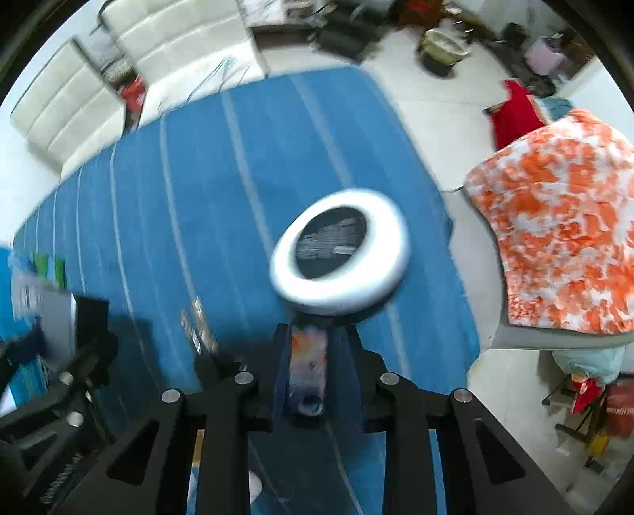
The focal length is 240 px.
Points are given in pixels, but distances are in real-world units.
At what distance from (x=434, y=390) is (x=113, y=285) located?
0.920ft

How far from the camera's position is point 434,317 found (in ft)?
0.515

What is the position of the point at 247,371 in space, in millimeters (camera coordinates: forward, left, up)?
(80, 24, -37)

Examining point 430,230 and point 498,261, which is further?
point 498,261

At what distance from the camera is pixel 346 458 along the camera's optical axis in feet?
0.487

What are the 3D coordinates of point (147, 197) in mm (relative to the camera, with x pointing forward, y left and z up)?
(166, 142, 61)

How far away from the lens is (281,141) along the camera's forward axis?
16.8cm

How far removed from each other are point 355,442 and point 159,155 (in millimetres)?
290

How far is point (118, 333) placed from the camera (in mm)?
157

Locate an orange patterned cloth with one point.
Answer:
(563, 222)

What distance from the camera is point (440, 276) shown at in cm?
15.9

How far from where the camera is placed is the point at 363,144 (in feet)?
0.548

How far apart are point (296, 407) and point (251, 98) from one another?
0.232m

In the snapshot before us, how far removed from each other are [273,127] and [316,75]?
75 millimetres

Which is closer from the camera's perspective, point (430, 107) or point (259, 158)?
point (259, 158)

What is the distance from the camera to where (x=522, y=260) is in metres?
0.374

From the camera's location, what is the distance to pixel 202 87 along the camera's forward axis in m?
0.508

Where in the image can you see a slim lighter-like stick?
(309, 363)

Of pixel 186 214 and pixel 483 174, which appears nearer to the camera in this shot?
pixel 186 214
